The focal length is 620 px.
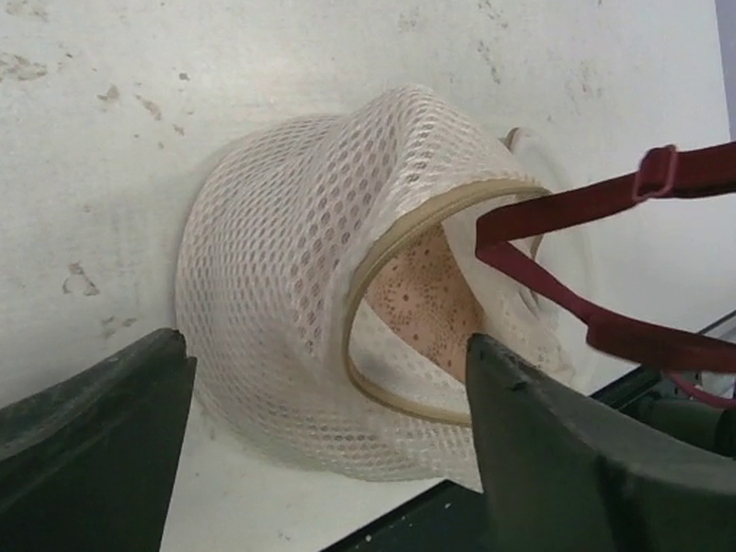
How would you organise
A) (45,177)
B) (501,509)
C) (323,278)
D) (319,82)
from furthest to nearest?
(319,82), (45,177), (323,278), (501,509)

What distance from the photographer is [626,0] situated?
19.50 inches

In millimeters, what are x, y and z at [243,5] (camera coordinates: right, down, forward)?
(-56, -121, 274)

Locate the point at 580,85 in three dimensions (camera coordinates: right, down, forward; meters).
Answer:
(0.151, -0.137, 0.448)

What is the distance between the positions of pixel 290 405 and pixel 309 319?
0.183 ft

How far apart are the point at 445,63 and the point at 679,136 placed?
29.7 cm

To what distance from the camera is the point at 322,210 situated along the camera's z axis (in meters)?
0.178

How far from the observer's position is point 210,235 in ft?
0.775

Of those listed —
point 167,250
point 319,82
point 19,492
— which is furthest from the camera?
point 319,82

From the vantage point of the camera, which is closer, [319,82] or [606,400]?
[319,82]

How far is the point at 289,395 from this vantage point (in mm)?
214

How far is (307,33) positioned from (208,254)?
5.08 inches

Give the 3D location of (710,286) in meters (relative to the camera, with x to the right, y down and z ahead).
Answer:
(0.316, 0.009, 0.582)

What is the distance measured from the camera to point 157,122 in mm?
247

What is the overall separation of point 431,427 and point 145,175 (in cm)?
14.8

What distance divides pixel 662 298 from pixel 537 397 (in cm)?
47.4

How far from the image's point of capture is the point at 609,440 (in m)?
0.083

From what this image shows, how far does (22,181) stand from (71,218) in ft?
0.068

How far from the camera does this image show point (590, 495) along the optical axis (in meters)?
0.071

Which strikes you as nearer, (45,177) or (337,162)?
(337,162)

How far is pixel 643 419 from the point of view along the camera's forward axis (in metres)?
0.469

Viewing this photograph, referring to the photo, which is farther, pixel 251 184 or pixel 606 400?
pixel 606 400

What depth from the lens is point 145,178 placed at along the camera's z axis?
0.243m
